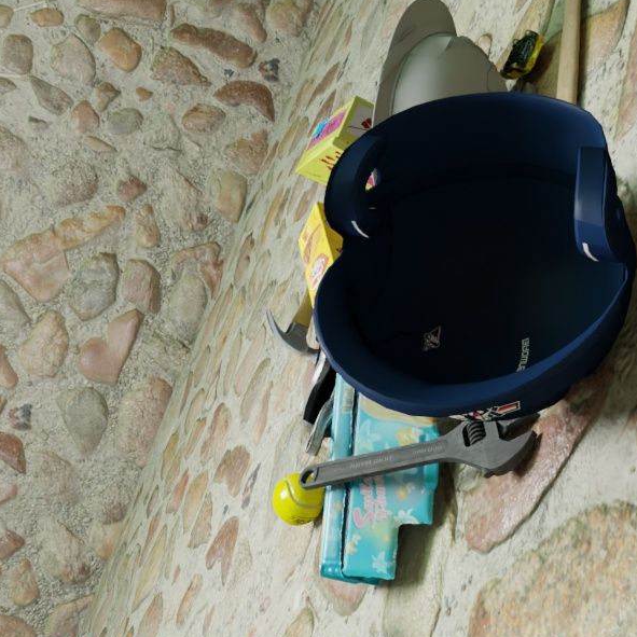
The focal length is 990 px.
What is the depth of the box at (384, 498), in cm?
99.5
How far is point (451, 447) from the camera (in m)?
0.892
